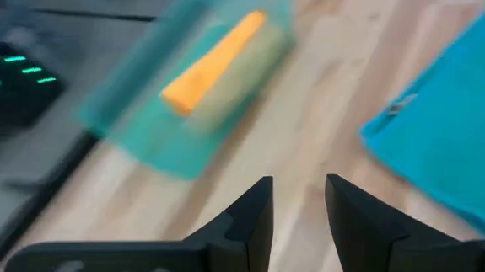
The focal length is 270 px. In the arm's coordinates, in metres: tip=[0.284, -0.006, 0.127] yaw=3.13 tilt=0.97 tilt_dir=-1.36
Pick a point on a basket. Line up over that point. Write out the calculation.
Basket: pixel (136, 112)
Going straight down, the gripper lands at: (336, 254)
Gap right in the image ≈ -0.265 m
Gap up in the image ≈ 0.210 m
Image right, in the arm's axes = (cos(yaw), sin(yaw)) = (cos(3.13), sin(3.13)) = (-1.000, 0.012)
Image up, in the arm's axes = (-sin(yaw), cos(yaw)) = (-0.012, -1.000)
Move = gap right × image right + gap up × image up = -0.265 × (-1.000, 0.012) + 0.210 × (-0.012, -1.000) = (0.262, -0.213) m
New position = tip + move = (0.284, -0.006) + (0.262, -0.213) = (0.546, -0.219) m
Distance to move = √(0.262² + (-0.213)²) = 0.338 m
Lined up already (within 0.02 m)? 0.338 ≥ 0.02, so no
